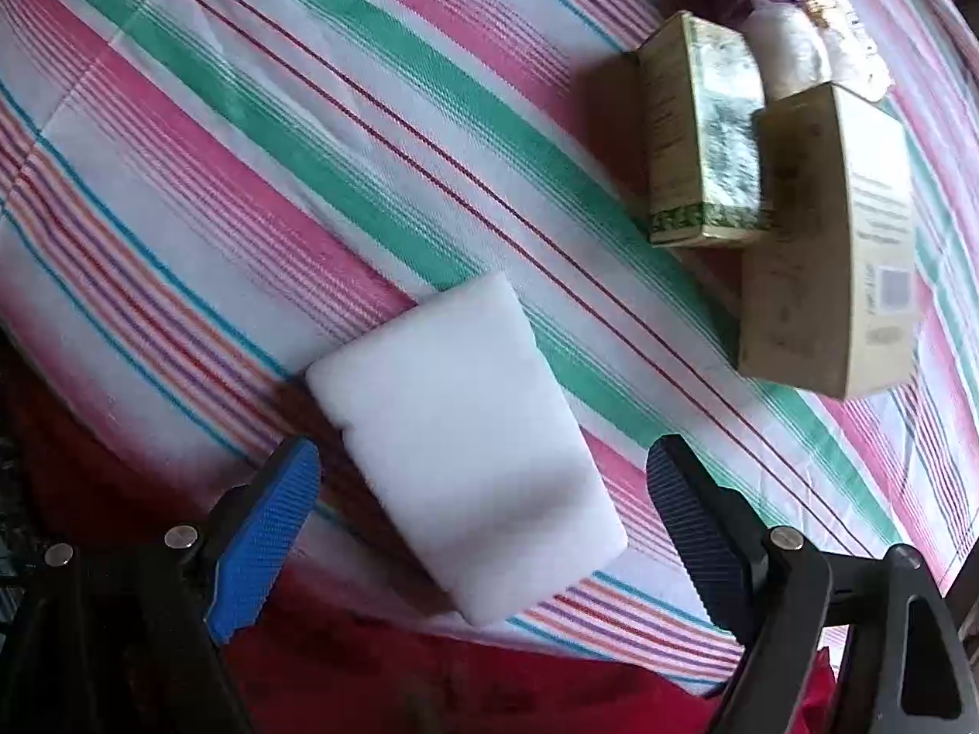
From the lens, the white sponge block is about 13 centimetres away.
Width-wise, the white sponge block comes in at 6 centimetres.
